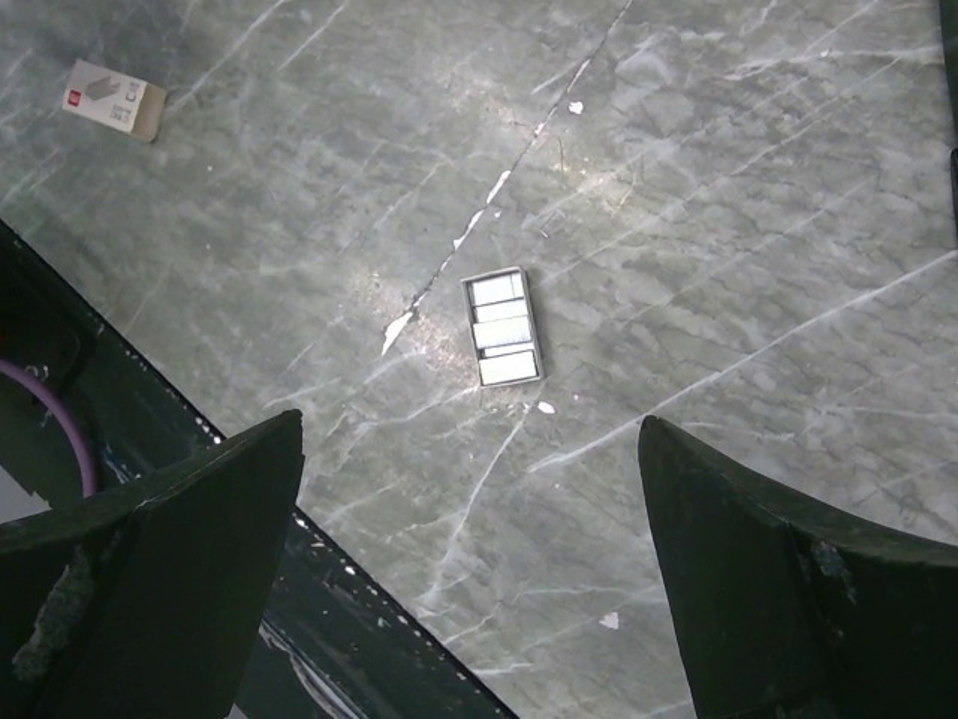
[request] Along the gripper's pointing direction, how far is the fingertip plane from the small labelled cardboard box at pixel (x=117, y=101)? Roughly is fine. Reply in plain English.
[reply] 24 cm more.
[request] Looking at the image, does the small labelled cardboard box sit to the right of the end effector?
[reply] no
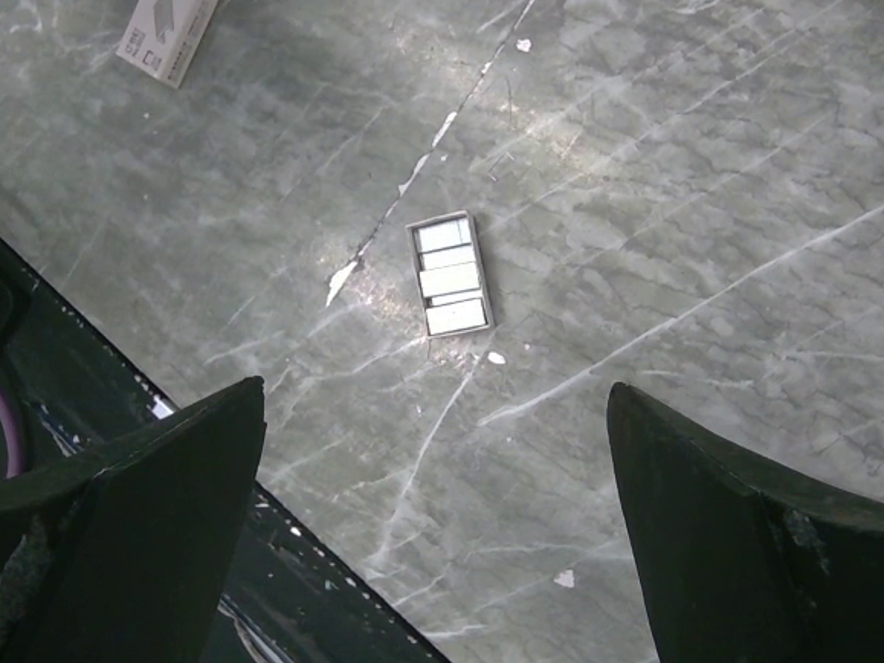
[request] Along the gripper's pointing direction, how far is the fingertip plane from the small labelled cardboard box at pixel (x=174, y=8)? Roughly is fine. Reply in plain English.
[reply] 25 cm more.
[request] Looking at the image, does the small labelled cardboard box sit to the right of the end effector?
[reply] no
